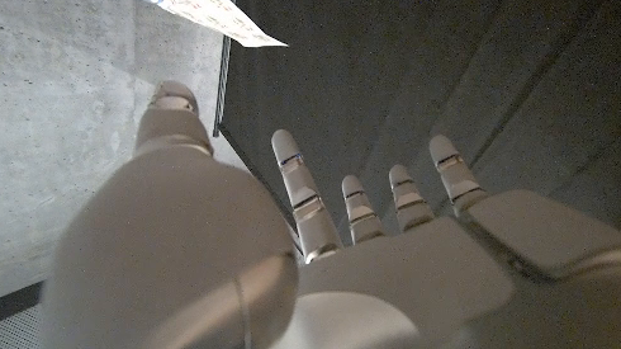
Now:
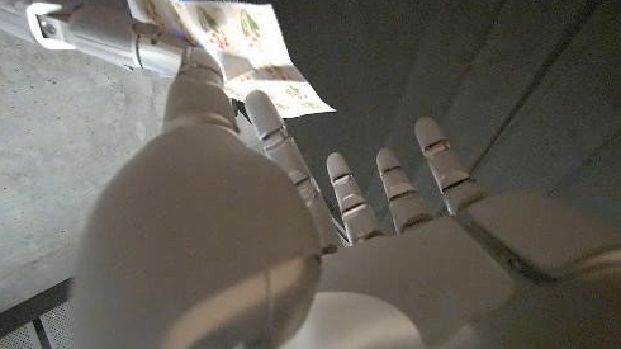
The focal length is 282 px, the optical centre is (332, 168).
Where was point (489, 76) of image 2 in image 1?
[458, 121]
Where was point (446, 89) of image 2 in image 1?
[419, 129]
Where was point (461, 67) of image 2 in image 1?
[433, 111]
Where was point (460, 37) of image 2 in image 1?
[433, 84]
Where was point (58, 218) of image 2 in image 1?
[7, 226]
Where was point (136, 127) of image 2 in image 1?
[110, 137]
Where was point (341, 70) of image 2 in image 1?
[324, 103]
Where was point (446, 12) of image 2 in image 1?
[422, 61]
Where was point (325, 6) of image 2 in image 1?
[313, 44]
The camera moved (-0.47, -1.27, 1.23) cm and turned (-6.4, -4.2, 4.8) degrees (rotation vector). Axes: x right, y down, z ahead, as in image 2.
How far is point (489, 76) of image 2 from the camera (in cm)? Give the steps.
Match in image 1: (458, 121)
Lens distortion: small, but non-square pixels can throw off triangulation
Depth by eye ≈ 41.1 cm
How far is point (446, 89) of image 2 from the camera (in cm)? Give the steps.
Match in image 1: (419, 129)
Lens distortion: small, but non-square pixels can throw off triangulation
Depth by eye ≈ 46.0 cm
